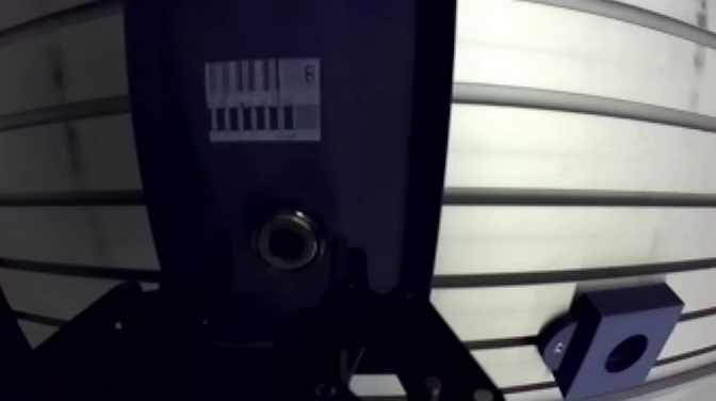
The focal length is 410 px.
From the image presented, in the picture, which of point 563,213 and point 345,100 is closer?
point 345,100

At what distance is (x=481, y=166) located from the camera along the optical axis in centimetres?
18.5

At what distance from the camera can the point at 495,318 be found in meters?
0.225

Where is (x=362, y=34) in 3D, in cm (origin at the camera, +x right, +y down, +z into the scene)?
(0.4, -7.2, 15.5)

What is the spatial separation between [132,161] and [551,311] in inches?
9.92

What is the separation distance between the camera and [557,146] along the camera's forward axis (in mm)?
180

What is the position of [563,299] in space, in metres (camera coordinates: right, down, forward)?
(0.127, 0.053, 0.220)

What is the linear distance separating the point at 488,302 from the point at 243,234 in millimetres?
139

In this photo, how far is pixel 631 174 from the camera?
7.28 inches

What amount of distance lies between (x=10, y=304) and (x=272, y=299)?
0.232m

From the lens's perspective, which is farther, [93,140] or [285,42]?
[93,140]

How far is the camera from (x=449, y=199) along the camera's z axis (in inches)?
7.73

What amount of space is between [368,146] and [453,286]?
3.70 inches

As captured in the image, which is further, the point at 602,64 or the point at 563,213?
the point at 563,213

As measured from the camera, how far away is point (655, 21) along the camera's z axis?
153 mm

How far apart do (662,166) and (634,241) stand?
0.159 feet

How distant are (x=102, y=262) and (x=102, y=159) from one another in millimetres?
67

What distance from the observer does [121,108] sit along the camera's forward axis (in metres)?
0.176

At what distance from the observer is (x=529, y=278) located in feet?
0.715

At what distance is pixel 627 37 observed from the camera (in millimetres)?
154

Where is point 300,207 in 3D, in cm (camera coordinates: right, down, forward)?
(-2.4, -0.2, 18.8)
